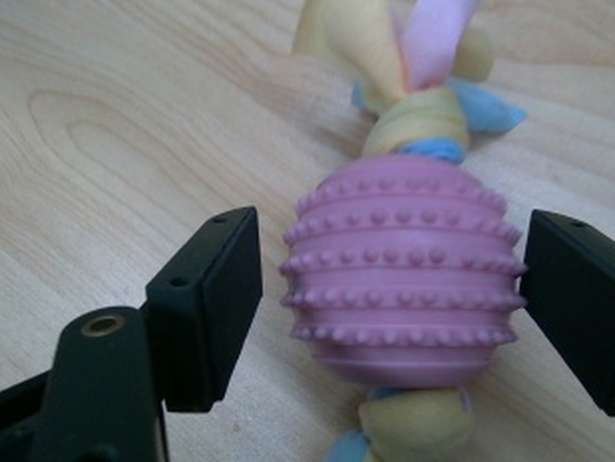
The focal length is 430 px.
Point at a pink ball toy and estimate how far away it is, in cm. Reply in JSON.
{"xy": [401, 267], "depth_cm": 7.1}
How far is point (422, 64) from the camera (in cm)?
10.3
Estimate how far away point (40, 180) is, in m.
0.150
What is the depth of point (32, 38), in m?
0.165
